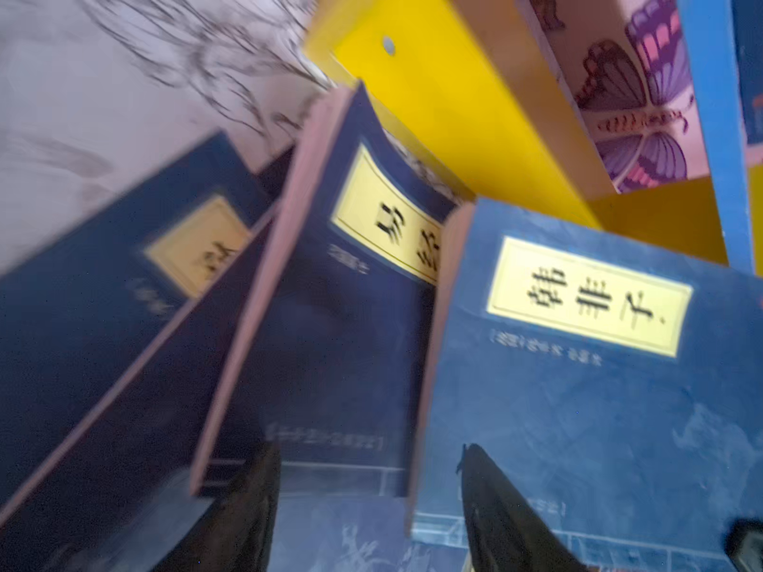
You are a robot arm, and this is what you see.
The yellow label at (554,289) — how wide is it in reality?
1.3 inches
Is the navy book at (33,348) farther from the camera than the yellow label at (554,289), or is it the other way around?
The yellow label
